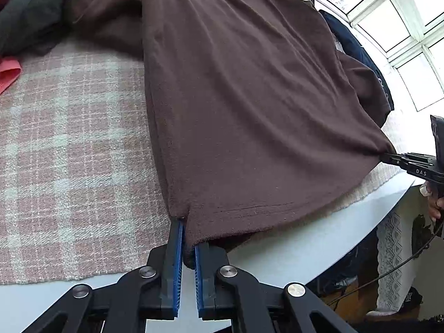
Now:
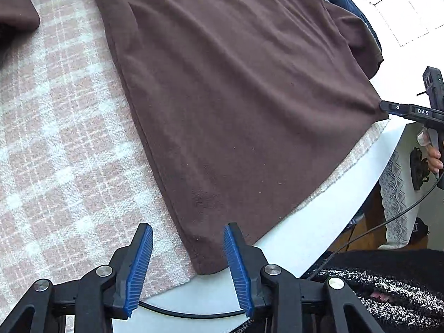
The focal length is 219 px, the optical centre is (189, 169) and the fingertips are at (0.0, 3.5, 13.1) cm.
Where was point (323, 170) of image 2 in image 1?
[309, 200]
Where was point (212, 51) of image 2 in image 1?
[214, 71]
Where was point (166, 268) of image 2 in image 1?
[122, 250]
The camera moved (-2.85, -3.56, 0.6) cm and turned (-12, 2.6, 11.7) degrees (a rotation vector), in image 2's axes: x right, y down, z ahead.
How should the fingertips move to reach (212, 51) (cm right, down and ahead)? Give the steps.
Same point in image 1: (214, 71)
Lens distortion: too large to triangulate
Estimated depth ≈ 17.1 cm
Right of the camera ≈ 2.0 cm
Down from the camera ≈ -10.3 cm
Offset = (right, down, depth) - fingertips = (2.0, -10.3, 17.1) - (0.0, 3.5, 13.1) = (2.0, -13.8, 4.0) cm
Would the fingertips close on that exact spot? no
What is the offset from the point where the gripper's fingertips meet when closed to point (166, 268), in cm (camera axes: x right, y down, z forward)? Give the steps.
Same point in image 1: (122, 250)
Lens distortion: large, but it has little effect on this depth
Without the rotation = (122, 250) rotated by (12, -2.6, -11.7) degrees = (128, 214)
Shift in y = 214 - 268 = -54 px
Pixels from centre = 214 - 169 = 45 px
Depth = (focal length * move down - pixels from centre * move ahead) / shift = (219 * (-3.56) - 45 * 0.6) / (-54) = (-779.64 - 27) / (-54) = -806.64 / (-54) = 14.9 cm
Right of the camera ≈ -1.7 cm
Down from the camera ≈ 7.3 cm
Offset = (right, down, depth) - fingertips = (-1.7, 7.3, 14.9) - (0.0, 3.5, 13.1) = (-1.7, 3.8, 1.8) cm
Would the fingertips close on that exact spot? no
